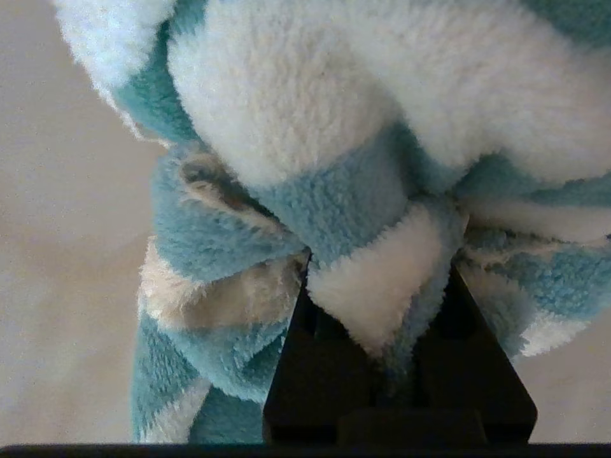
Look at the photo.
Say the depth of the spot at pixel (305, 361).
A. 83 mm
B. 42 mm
A. 83 mm
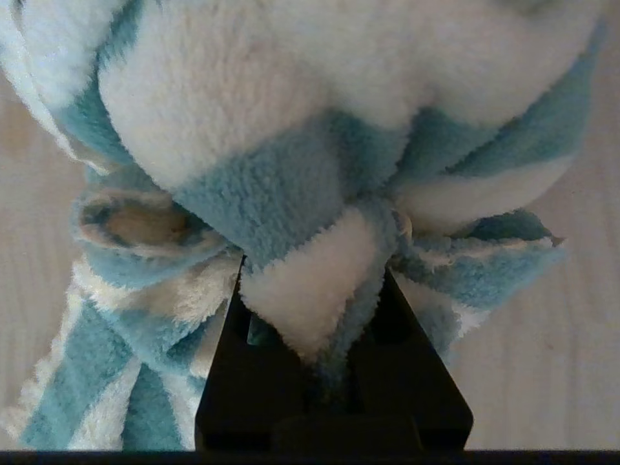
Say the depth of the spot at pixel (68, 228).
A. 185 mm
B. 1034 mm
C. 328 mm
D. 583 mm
A. 185 mm
